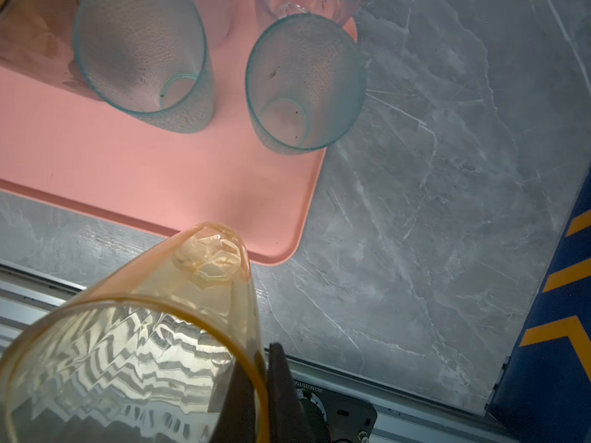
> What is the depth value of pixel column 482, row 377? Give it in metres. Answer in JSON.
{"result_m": 0.363}
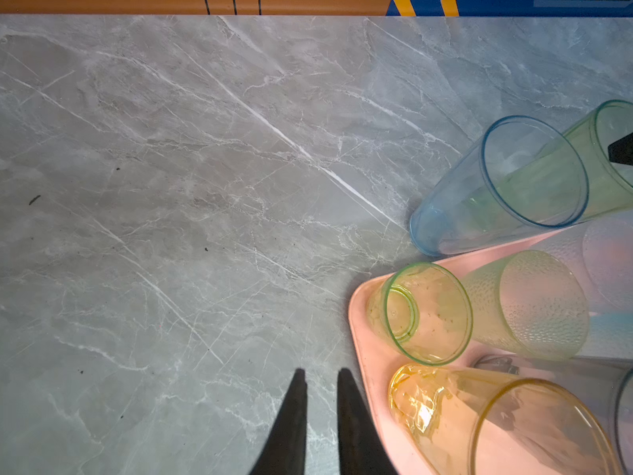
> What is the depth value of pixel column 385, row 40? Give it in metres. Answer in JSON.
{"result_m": 0.385}
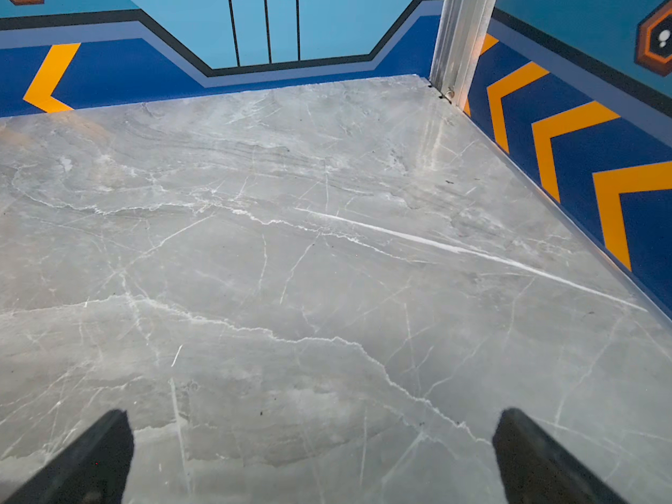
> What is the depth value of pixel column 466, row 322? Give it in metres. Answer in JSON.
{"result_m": 0.220}
